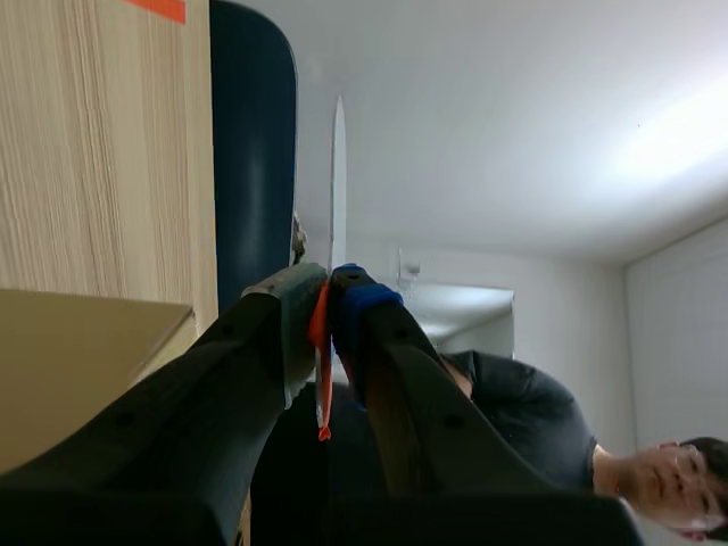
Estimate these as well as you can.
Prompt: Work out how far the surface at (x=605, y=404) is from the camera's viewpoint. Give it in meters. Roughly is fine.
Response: 2.37 meters

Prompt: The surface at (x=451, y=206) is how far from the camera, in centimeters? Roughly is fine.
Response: 208 centimeters

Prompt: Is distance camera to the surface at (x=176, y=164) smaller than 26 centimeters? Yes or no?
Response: No

